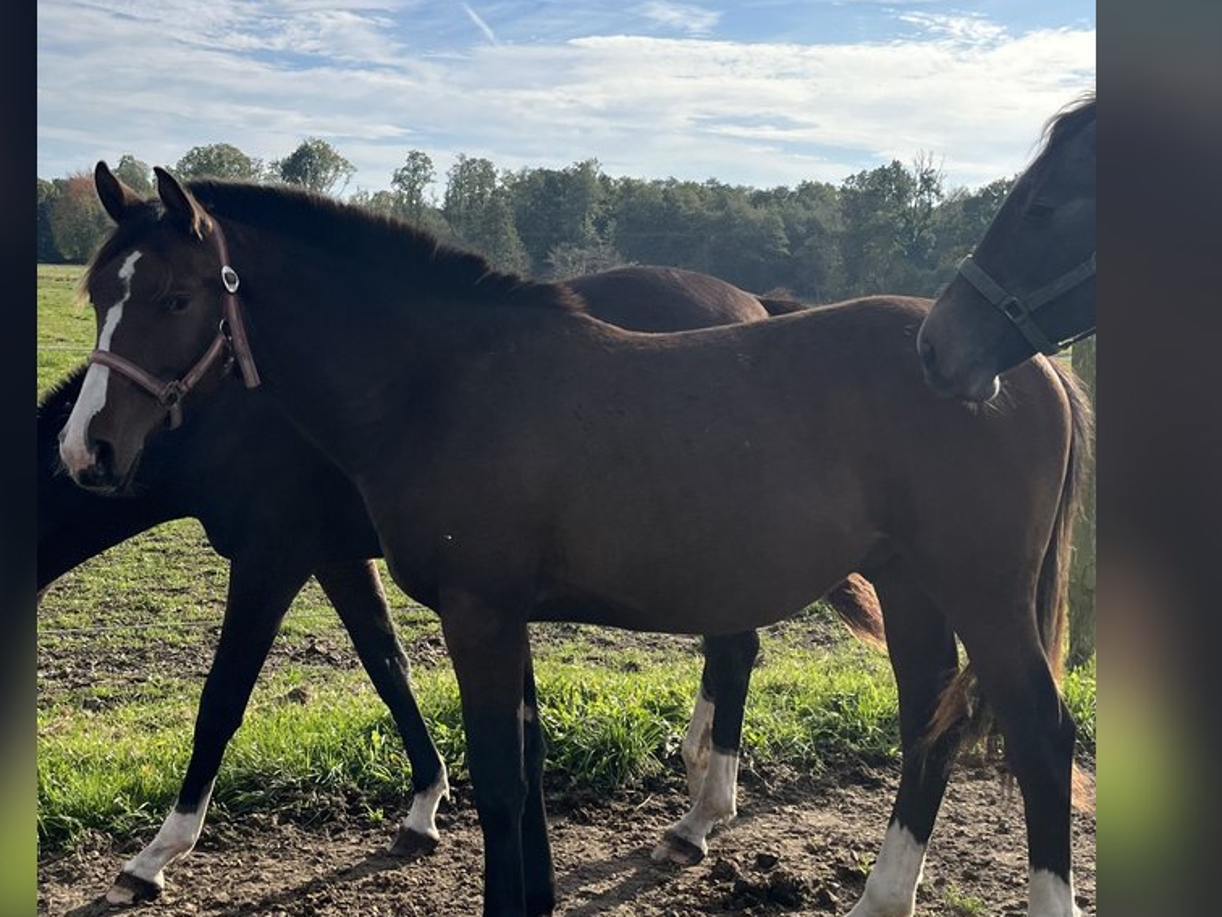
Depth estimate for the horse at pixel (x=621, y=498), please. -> 301 centimetres
